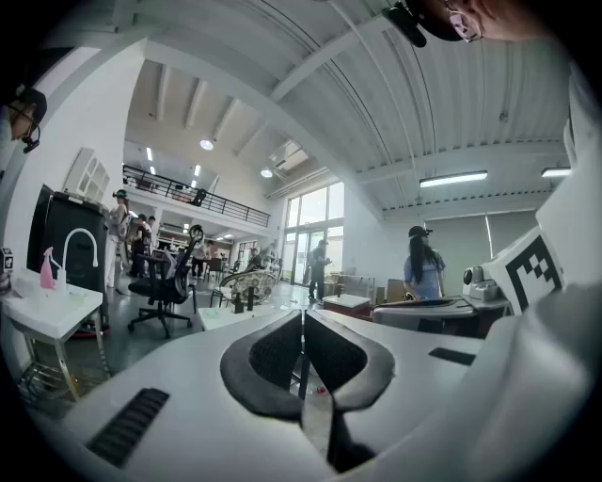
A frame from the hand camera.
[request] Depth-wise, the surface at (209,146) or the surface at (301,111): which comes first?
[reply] The surface at (301,111).
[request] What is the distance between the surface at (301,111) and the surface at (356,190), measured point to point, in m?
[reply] 1.72m.
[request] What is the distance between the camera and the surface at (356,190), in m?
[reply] 2.55m.
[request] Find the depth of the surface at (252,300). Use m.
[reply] 0.96m.
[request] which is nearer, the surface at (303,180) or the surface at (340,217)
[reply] The surface at (340,217).
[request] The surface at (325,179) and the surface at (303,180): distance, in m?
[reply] 1.01m.
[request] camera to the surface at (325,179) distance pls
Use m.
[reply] 5.55m.
